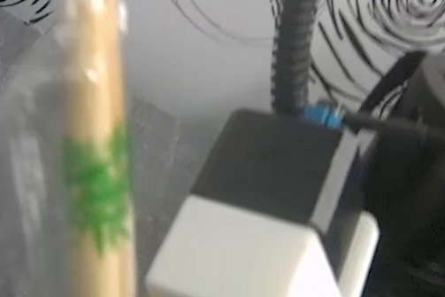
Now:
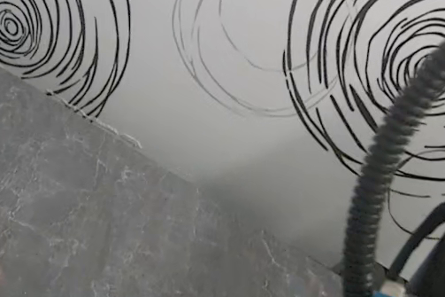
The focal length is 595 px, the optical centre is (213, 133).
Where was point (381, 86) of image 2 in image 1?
[372, 12]
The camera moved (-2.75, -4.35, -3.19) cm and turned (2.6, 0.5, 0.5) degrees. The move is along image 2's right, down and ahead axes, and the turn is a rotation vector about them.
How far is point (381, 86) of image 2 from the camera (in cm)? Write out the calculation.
In image 1: (372, 12)
Lens distortion: small, but non-square pixels can throw off triangulation
Depth ~ 66.5 cm
